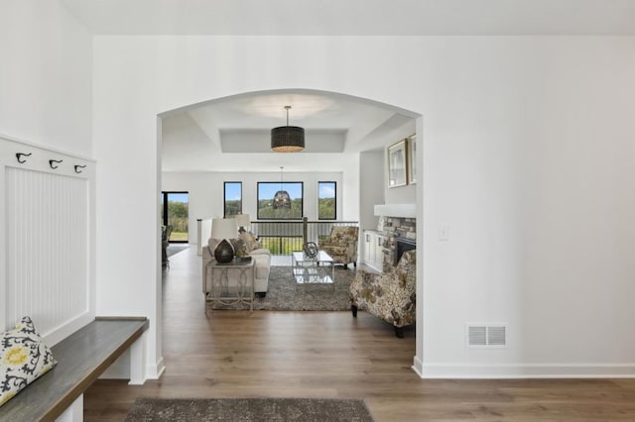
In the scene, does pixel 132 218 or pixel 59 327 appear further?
pixel 132 218

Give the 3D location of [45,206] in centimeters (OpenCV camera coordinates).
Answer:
(-174, -3, 214)

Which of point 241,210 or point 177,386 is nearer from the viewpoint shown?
point 177,386

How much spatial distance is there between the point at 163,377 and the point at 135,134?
1948mm

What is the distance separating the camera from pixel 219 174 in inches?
477

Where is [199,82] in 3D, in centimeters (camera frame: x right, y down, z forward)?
(-95, -103, 270)

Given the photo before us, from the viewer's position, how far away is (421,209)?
276 centimetres

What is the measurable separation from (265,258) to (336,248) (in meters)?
2.39

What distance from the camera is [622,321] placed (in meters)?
2.73

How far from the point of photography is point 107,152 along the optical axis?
268cm

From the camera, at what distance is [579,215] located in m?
2.75

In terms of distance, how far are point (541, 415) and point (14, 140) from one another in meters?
3.61

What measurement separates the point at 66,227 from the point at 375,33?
2.72 m

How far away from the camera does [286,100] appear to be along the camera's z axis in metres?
5.20

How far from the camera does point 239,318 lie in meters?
4.08

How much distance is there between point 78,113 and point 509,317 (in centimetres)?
370

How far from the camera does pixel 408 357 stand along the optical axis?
3039 millimetres

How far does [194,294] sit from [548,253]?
4.65 metres

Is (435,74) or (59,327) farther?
(435,74)

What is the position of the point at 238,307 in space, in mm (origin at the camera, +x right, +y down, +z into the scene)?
(-1057, 1296, 4496)

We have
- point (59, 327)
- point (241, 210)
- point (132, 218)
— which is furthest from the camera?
point (241, 210)

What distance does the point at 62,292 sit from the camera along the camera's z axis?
2307 mm

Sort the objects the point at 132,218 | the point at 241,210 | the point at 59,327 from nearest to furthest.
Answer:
the point at 59,327 < the point at 132,218 < the point at 241,210
